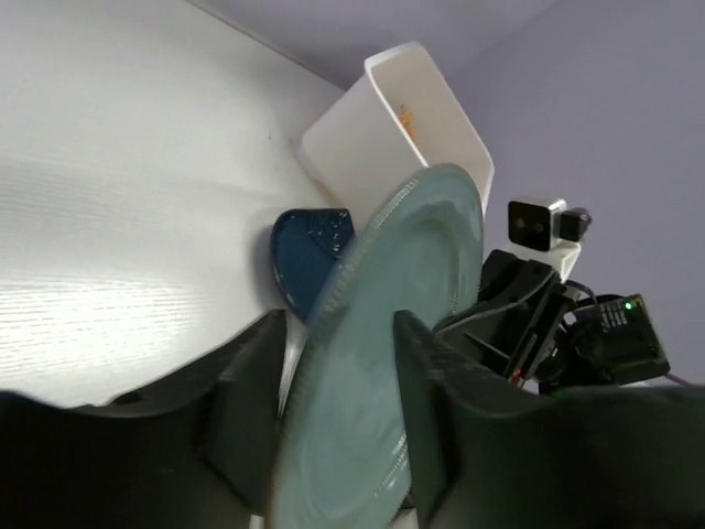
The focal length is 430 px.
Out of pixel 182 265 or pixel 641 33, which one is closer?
pixel 182 265

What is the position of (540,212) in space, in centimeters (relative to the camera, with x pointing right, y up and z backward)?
(15.0, 4.8, -34.8)

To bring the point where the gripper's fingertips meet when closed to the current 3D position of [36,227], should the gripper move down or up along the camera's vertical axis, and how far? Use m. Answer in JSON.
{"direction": "up", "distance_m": 0.049}

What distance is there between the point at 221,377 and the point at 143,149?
1.355 feet

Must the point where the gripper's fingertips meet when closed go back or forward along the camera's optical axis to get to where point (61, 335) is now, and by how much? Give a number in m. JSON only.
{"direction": "forward", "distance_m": 0.160}

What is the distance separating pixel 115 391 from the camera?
32.3 cm

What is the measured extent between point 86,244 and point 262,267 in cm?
18.3

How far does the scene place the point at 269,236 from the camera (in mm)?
519

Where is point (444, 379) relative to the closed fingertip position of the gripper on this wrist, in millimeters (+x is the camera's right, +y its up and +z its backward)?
(23, -5, 66)

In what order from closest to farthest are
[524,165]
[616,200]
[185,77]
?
[185,77]
[616,200]
[524,165]

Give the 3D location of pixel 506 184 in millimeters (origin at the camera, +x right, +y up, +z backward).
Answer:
(306, 175, -872)

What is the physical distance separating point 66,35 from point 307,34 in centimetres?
41.1

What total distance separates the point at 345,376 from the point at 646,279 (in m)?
0.746

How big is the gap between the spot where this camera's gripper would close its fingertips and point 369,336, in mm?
43

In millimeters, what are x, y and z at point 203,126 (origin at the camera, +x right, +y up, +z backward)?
(-179, 170, -505)

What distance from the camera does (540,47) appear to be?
2.745ft

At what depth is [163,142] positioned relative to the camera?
0.450 metres

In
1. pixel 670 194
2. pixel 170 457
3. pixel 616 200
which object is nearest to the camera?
pixel 170 457

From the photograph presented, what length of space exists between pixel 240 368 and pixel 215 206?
41.1 centimetres

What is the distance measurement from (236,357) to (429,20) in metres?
0.843

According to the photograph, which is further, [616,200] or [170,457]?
[616,200]

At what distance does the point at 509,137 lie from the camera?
86.9 cm

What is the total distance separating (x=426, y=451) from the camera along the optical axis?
83 millimetres

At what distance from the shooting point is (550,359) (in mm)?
368

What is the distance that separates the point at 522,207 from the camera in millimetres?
360

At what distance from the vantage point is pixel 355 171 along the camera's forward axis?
594mm

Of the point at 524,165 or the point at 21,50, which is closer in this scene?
the point at 21,50
